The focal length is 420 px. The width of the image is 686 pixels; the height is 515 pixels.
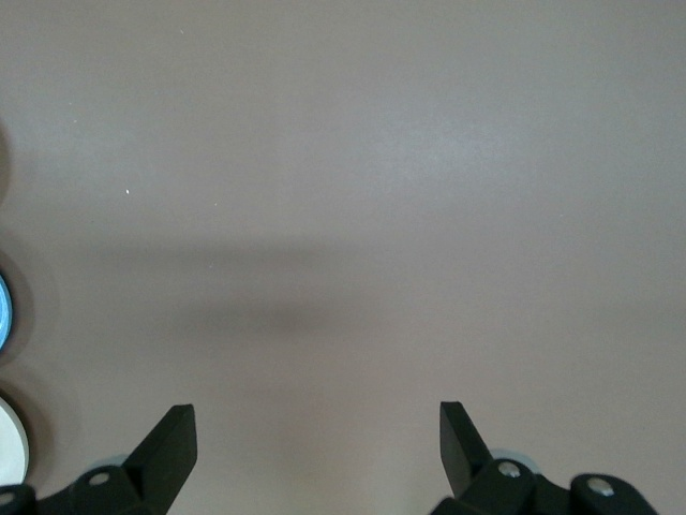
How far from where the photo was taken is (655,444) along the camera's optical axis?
1.874 feet

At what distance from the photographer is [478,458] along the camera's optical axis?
113 mm

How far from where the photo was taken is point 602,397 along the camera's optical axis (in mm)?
563

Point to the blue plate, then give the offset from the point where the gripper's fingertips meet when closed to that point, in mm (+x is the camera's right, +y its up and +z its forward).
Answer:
(5, 312), offset (-450, -13, 393)

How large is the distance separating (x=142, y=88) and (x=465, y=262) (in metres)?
0.470

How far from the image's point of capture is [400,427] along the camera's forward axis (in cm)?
58.3

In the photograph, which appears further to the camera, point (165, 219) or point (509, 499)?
point (165, 219)

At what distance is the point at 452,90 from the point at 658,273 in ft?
1.167

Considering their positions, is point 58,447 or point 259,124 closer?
point 259,124

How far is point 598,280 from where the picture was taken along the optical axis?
0.538 metres

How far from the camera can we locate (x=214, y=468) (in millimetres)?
604

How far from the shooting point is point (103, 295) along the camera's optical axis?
1.864ft

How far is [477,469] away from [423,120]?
46.7 cm

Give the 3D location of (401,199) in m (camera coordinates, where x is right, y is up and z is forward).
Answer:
(0.071, 0.077, 0.531)

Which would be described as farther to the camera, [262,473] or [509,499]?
[262,473]

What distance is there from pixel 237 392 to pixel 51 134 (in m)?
0.421

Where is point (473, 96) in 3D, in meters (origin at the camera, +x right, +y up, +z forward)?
(0.157, 0.200, 0.507)

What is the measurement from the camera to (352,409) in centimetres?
58.1

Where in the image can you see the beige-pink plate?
[12,443]
